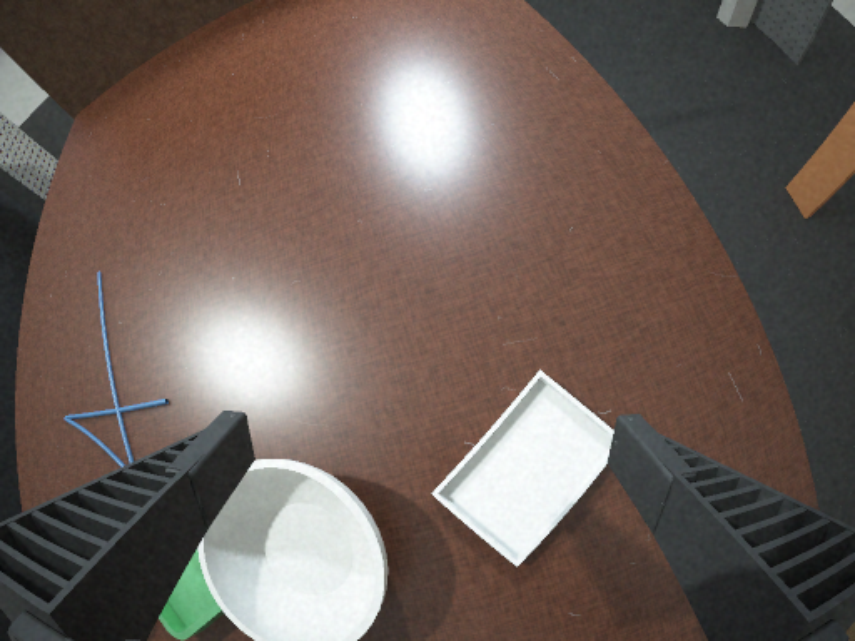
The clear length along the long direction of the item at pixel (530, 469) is 3.5in.
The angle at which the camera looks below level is 70°.
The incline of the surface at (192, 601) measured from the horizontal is 0°.
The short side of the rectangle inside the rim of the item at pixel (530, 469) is 2.4in.
